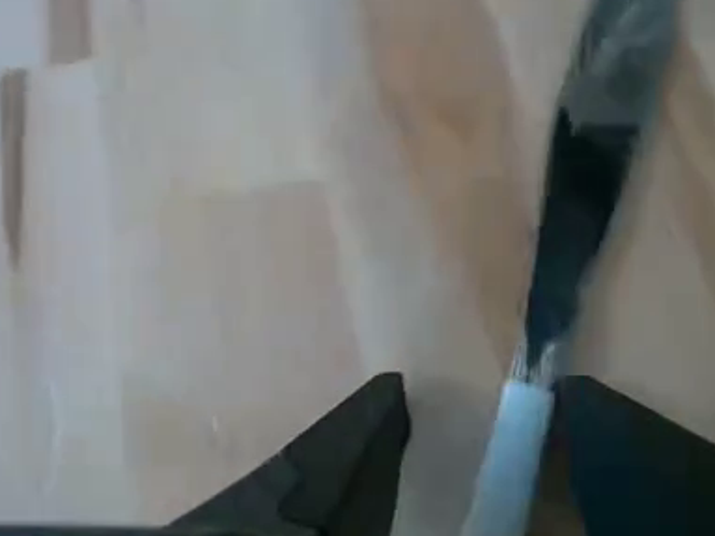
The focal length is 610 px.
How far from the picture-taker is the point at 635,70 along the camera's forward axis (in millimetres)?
120

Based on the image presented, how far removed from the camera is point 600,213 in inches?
4.32

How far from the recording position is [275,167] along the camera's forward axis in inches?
4.54

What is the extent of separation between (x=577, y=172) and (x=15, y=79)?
110mm

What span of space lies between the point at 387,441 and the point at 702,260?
0.222 ft

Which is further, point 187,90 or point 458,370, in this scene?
point 187,90

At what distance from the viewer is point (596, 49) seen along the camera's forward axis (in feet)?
0.400

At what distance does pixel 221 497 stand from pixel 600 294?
7.3 centimetres

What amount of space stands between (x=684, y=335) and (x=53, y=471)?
0.351 feet

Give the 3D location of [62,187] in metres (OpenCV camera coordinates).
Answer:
(-0.053, -0.014, 0.116)

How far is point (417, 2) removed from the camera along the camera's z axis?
0.127m

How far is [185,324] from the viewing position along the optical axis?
10.6 cm

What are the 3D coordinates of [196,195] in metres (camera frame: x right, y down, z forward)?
(-0.029, -0.013, 0.114)

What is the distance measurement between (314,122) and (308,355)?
0.149 ft

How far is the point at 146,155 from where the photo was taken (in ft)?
0.386

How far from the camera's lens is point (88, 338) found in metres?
0.106

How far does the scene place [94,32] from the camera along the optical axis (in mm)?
129

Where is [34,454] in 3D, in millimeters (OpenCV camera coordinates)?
(-51, 30, 100)

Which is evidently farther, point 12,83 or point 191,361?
point 12,83

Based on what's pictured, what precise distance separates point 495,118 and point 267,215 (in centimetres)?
4.7
